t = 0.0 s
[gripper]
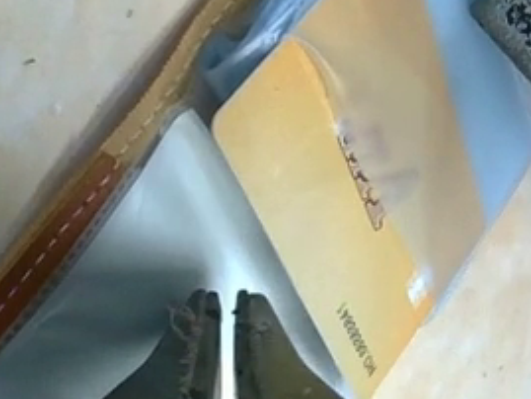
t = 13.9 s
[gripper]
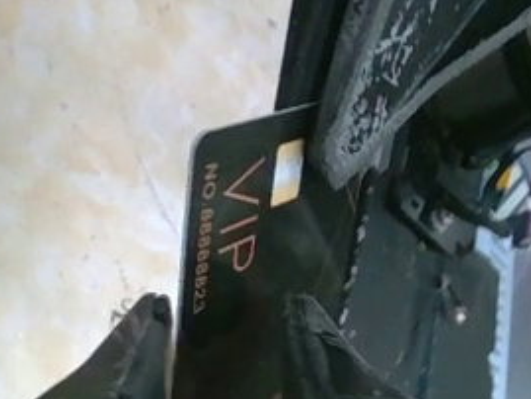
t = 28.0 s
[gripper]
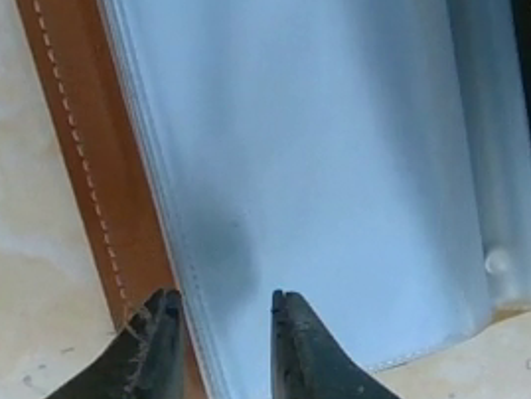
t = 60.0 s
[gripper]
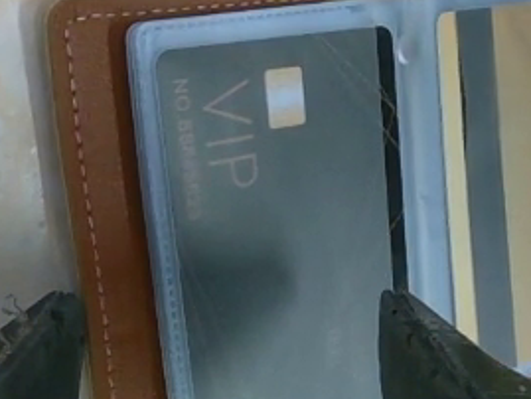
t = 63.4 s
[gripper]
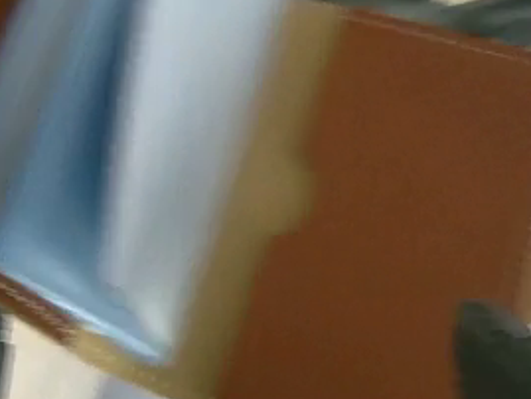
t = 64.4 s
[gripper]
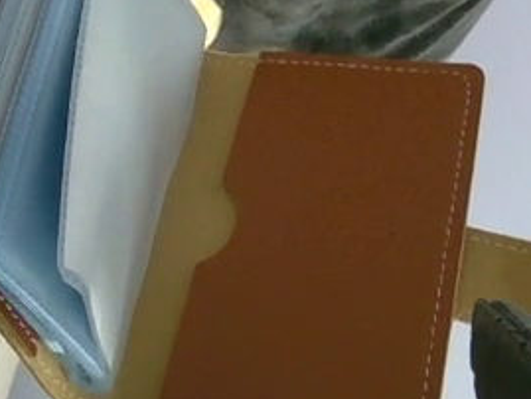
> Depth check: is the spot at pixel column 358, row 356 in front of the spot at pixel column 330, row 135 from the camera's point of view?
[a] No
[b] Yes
[b] Yes
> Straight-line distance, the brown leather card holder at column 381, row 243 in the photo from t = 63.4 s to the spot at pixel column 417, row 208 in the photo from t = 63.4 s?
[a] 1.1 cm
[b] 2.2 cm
[a] 1.1 cm
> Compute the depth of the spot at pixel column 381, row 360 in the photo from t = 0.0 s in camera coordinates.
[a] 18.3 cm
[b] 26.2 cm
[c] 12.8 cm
[a] 18.3 cm
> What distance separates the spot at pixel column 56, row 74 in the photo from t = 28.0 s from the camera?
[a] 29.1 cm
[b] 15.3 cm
[b] 15.3 cm
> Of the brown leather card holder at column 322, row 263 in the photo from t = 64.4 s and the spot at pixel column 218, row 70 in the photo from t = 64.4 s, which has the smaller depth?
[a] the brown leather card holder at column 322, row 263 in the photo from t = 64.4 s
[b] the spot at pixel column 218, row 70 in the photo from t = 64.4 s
[a] the brown leather card holder at column 322, row 263 in the photo from t = 64.4 s
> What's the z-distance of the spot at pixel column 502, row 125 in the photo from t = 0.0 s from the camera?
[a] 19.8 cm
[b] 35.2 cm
[a] 19.8 cm
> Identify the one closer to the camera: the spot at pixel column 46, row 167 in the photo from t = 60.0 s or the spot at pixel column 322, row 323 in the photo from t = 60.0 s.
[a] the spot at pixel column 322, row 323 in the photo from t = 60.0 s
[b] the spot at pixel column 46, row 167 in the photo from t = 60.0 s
[b] the spot at pixel column 46, row 167 in the photo from t = 60.0 s
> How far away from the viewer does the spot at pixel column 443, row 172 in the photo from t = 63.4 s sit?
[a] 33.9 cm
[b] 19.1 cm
[b] 19.1 cm
